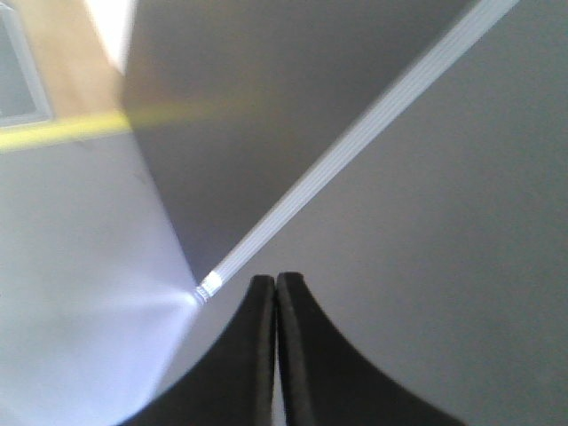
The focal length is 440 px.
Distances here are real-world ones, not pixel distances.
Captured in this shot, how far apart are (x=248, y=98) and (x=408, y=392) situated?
0.624m

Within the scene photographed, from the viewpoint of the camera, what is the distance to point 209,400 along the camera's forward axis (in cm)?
6.4

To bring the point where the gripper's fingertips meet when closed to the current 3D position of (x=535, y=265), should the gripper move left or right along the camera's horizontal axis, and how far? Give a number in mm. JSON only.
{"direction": "right", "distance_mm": 207}

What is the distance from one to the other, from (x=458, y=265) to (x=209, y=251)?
638 millimetres

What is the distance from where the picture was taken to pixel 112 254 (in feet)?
3.596

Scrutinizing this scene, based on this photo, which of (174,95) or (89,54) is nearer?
(174,95)

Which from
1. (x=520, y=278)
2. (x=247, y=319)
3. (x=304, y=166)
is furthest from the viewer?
(x=304, y=166)

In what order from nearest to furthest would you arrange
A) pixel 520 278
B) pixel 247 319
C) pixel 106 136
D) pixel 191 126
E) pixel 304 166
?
pixel 247 319
pixel 520 278
pixel 304 166
pixel 191 126
pixel 106 136

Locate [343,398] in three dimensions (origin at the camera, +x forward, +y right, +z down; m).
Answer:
(0.065, 0.010, 0.030)

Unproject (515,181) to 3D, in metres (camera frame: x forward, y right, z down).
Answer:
(0.373, 0.203, -0.010)

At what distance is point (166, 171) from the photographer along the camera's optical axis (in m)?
1.070

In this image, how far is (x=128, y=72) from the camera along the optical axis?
1.098m

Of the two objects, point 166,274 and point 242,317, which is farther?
point 166,274

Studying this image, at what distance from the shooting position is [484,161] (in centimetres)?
39.8

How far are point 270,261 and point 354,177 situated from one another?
0.277 metres

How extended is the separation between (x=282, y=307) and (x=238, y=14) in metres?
0.606

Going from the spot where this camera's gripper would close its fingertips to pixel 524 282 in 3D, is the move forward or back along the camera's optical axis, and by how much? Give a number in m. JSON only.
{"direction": "forward", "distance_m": 0.237}

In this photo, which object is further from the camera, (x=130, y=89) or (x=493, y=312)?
(x=130, y=89)

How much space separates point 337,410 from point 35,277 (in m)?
1.117

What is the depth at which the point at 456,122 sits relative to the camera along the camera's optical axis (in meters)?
0.410

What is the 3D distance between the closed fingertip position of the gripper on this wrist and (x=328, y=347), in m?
0.041

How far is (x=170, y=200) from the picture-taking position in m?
1.096

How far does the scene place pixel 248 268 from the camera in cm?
84.0

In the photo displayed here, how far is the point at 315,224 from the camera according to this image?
0.625m

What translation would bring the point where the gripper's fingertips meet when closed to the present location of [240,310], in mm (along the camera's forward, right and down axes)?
(-25, -7, -5)

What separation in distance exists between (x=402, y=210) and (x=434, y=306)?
10.7cm

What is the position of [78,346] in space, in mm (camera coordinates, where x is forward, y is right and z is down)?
(989, -434, 343)
